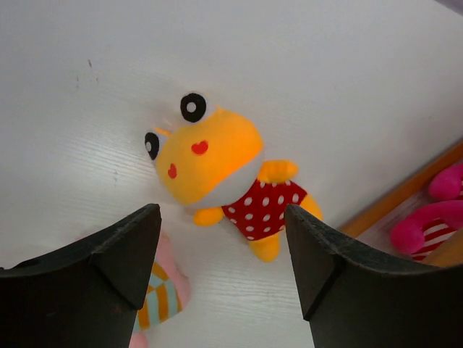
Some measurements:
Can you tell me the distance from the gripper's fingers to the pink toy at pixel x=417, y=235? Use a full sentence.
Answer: From the fingertips, the distance to the pink toy at pixel x=417, y=235 comes to 32.4 cm.
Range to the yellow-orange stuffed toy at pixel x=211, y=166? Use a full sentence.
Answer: In camera coordinates, the yellow-orange stuffed toy at pixel x=211, y=166 has a depth of 26.2 cm.
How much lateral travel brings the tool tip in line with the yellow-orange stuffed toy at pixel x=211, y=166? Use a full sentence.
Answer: The lateral shift required before the jaws line up with the yellow-orange stuffed toy at pixel x=211, y=166 is 1.4 cm left.
